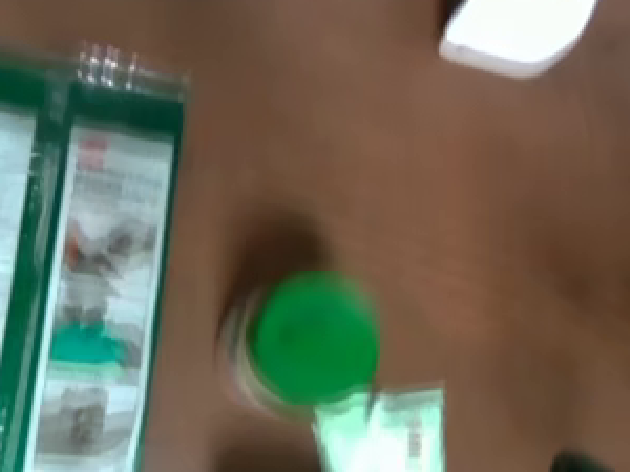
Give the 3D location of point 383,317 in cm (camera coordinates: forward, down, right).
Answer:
(44.4, 5.3, 4.3)

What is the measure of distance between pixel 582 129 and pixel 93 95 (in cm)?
35.8

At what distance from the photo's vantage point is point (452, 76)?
19.63 inches

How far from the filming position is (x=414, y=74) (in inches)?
19.21

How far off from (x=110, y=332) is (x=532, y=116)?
1.117 ft

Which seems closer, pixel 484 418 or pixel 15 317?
pixel 15 317

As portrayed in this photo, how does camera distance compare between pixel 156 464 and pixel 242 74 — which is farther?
pixel 242 74

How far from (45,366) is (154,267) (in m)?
0.080

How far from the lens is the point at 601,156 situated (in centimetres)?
53.4

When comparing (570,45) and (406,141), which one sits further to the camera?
(570,45)

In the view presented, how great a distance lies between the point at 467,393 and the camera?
1.497 feet

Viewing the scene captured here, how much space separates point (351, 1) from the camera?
1.578ft

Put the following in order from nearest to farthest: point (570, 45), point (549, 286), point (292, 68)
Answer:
1. point (292, 68)
2. point (549, 286)
3. point (570, 45)

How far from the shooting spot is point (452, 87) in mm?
497

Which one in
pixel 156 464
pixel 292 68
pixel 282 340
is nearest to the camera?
pixel 282 340

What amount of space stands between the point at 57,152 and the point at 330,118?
0.178 meters

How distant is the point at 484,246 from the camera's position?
481mm

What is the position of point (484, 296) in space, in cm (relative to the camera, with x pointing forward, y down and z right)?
(47.4, 4.1, 11.3)

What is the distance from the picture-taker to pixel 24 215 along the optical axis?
0.361 m

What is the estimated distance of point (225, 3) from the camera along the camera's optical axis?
1.463ft

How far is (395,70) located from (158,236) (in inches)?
8.19

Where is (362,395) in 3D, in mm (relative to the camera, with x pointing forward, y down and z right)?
(421, 98, 28)

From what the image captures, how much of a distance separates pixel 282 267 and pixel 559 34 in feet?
0.828
